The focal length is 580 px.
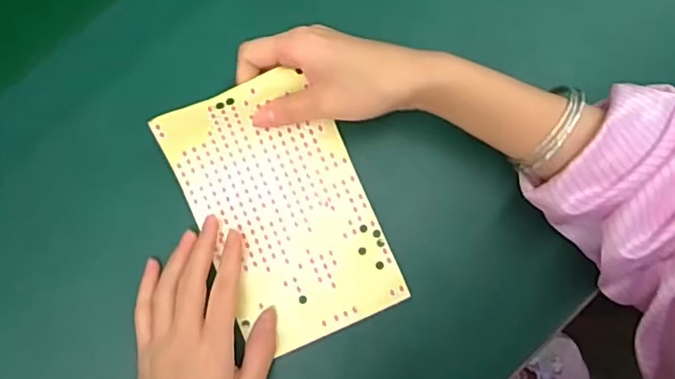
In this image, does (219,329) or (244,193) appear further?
(244,193)

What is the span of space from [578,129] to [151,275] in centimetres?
28.9

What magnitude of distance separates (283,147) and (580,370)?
406mm

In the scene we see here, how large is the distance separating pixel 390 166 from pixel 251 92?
10.8 cm

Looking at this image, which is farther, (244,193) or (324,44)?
(244,193)

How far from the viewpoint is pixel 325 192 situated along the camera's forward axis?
1.351 ft

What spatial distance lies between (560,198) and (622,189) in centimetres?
3.4

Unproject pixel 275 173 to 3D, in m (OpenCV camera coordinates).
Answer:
(-0.044, -0.012, 0.411)

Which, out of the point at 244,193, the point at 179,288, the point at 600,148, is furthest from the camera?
the point at 244,193

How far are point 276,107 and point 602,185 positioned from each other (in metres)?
0.209

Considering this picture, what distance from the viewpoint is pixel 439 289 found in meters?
0.405

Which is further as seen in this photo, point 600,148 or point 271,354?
point 271,354

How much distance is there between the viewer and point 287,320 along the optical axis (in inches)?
15.70

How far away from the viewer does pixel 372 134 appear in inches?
16.06

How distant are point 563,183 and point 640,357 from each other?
124mm

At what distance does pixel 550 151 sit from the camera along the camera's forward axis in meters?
0.361

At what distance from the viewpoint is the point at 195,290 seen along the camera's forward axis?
14.55 inches

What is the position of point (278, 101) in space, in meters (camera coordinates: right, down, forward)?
(-0.039, -0.058, 0.386)

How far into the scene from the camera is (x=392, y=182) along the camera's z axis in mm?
409

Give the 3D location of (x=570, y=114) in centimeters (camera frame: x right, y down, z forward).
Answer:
(14.4, -4.6, 35.9)

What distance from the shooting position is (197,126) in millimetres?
385

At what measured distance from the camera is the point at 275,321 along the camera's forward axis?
1.287 feet

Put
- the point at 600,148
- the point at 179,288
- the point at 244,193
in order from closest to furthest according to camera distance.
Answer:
1. the point at 600,148
2. the point at 179,288
3. the point at 244,193
